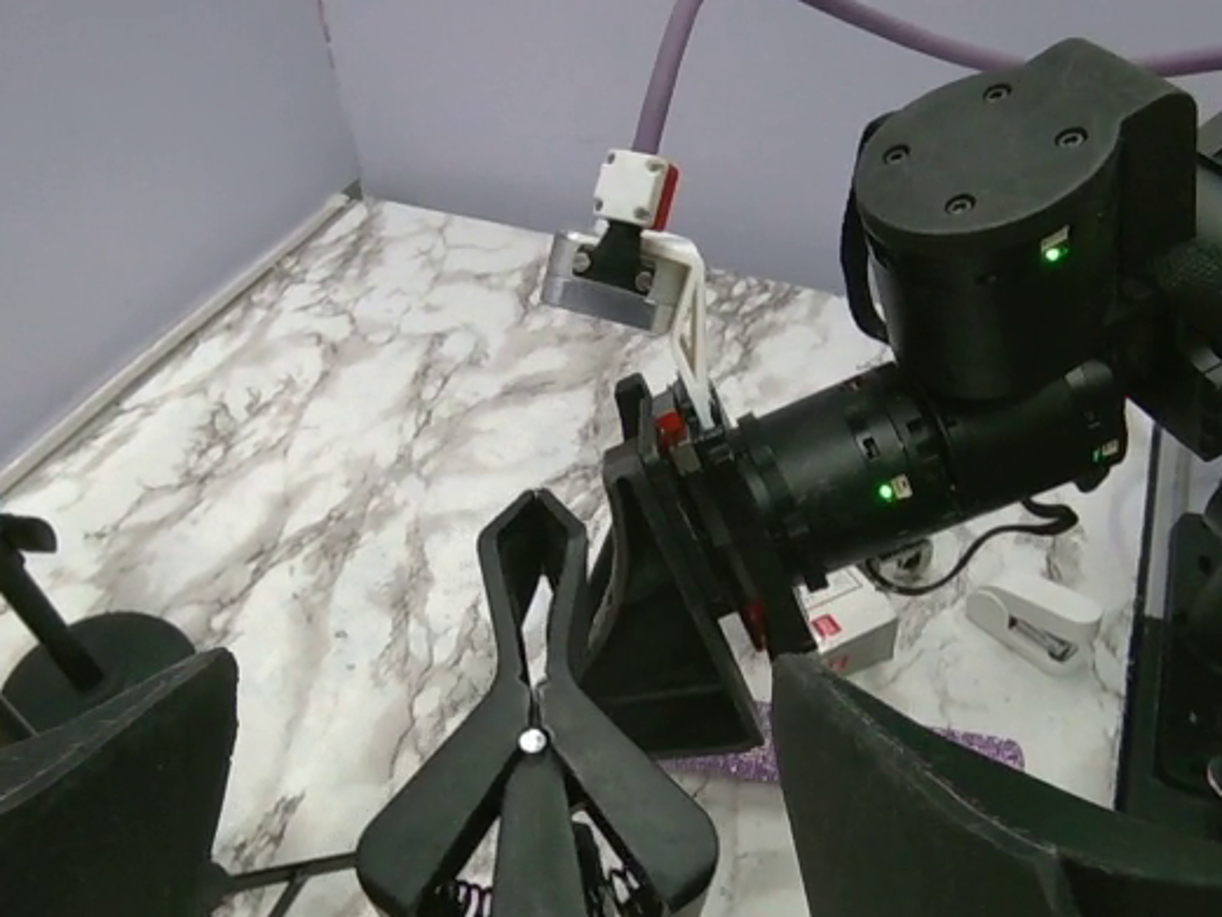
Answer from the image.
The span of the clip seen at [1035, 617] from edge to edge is 4.3 centimetres.
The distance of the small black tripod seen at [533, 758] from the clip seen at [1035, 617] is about 44.6 centimetres.
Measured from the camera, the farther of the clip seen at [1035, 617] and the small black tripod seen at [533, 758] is the clip.
